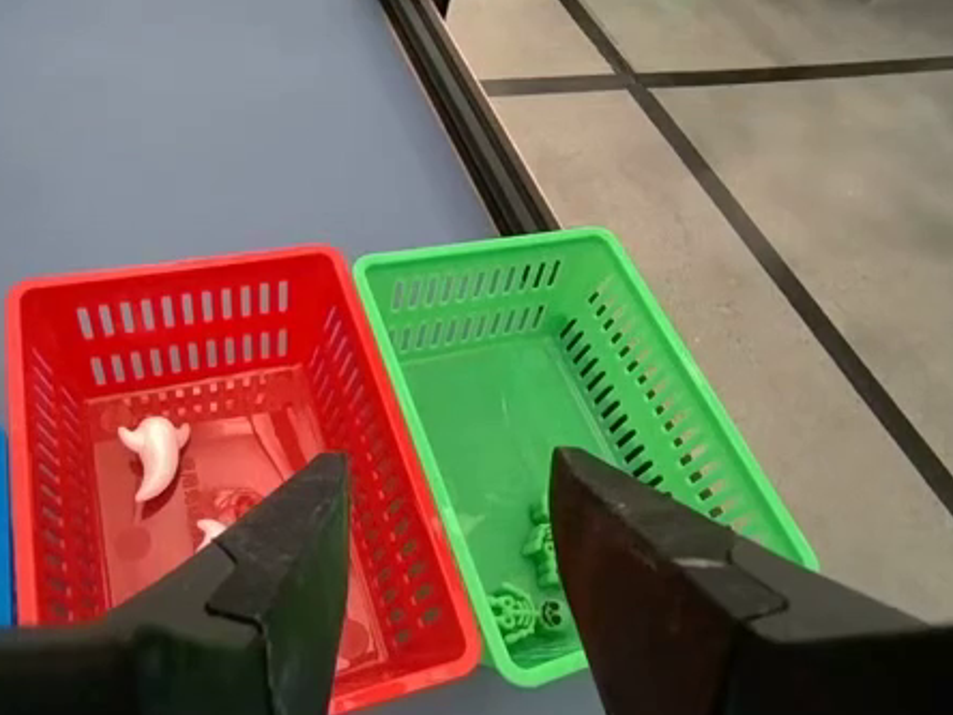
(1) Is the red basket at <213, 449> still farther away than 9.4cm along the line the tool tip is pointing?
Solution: Yes.
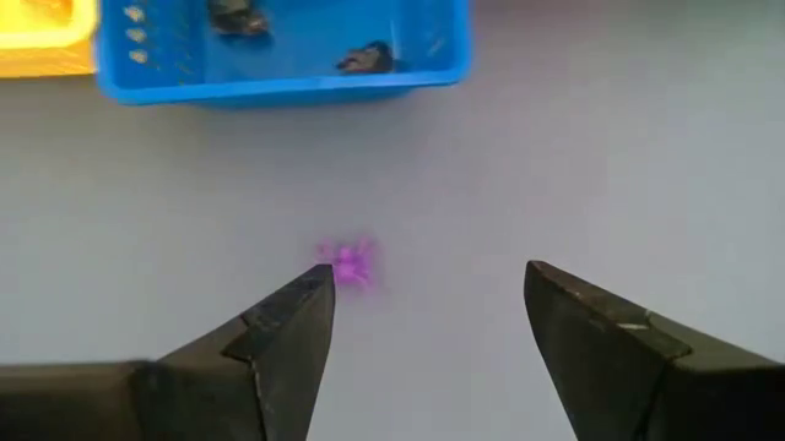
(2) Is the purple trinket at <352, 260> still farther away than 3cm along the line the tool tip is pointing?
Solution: Yes.
